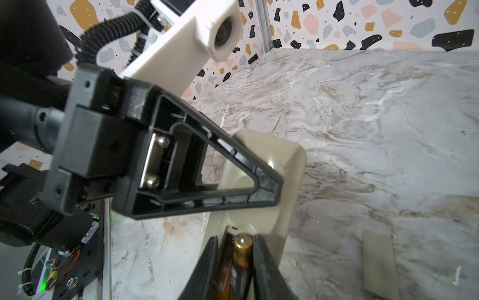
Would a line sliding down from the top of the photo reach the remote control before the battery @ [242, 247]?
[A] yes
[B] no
A
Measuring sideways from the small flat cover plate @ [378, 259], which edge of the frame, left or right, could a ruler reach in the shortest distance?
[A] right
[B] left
A
